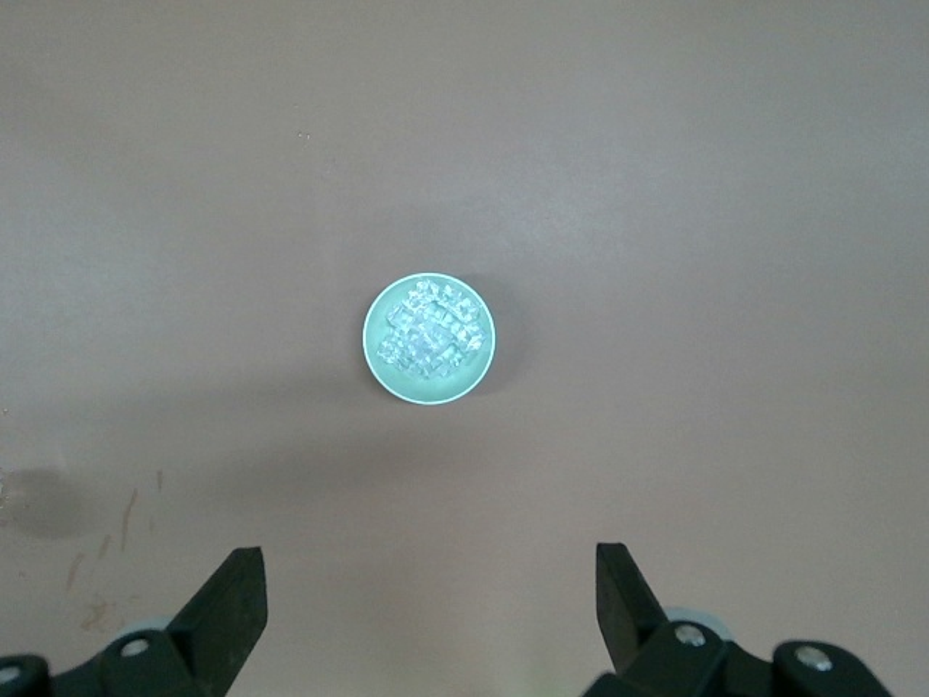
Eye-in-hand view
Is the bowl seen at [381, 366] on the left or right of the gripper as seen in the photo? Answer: left
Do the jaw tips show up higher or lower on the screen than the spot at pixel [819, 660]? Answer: higher
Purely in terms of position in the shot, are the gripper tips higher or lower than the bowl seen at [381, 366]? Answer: lower
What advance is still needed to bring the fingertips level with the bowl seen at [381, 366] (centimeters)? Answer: 42.6 centimeters
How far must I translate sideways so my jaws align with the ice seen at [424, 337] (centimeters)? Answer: left: 3.1 centimeters
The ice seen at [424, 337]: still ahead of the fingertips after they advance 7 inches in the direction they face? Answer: yes
